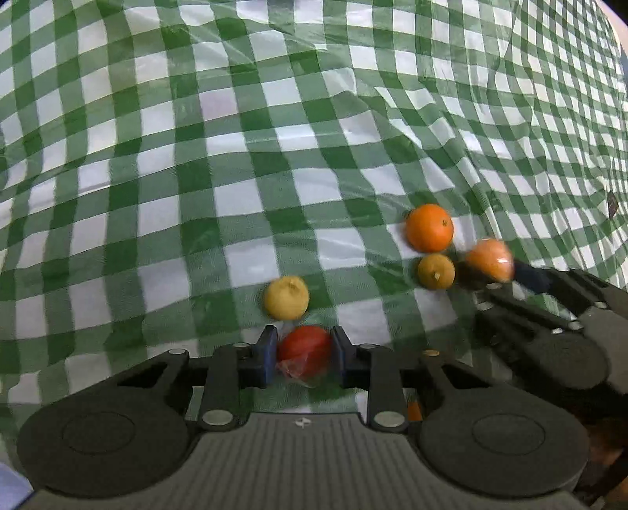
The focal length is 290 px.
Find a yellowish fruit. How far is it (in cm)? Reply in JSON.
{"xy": [286, 296], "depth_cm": 16.9}
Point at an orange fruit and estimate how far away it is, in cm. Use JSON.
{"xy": [428, 224], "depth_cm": 20.2}
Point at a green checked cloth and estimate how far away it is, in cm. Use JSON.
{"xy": [190, 153], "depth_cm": 22.0}
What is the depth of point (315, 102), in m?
0.253
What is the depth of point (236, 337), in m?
0.167
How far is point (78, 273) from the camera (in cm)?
16.5
